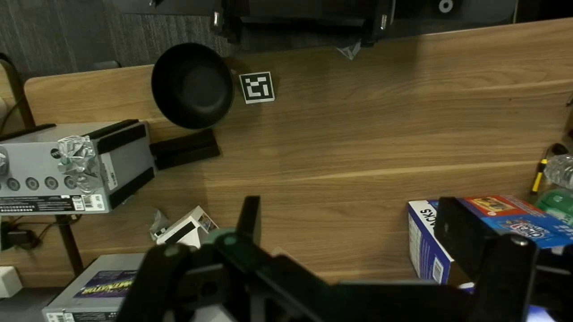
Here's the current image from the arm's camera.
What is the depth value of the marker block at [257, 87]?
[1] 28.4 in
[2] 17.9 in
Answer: [1] 28.4 in
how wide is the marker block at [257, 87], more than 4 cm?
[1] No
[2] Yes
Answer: [2] Yes
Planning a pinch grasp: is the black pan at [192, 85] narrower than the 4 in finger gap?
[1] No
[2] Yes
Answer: [1] No
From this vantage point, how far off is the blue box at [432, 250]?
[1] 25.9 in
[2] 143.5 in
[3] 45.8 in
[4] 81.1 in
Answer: [1] 25.9 in
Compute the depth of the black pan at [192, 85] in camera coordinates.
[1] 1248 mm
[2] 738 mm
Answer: [2] 738 mm
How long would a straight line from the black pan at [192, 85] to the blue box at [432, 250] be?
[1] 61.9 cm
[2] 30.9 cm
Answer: [1] 61.9 cm
